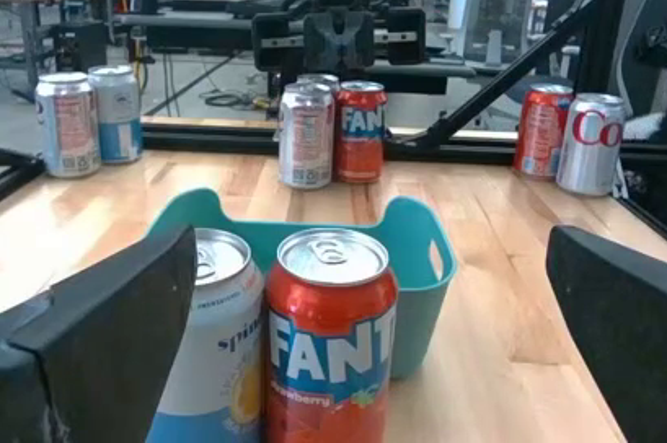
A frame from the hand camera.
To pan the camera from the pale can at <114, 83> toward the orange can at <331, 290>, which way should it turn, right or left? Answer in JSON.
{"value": "right"}
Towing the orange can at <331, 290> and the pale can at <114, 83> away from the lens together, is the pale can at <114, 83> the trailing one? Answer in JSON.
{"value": "no"}
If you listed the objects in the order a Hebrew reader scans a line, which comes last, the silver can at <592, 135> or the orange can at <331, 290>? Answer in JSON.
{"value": "the orange can"}
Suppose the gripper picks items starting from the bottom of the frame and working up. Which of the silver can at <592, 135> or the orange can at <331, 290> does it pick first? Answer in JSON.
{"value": "the orange can"}
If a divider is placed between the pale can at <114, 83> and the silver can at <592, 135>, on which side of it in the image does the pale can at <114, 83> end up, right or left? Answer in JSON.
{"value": "left"}
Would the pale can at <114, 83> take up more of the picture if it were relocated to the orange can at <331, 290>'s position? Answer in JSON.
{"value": "yes"}
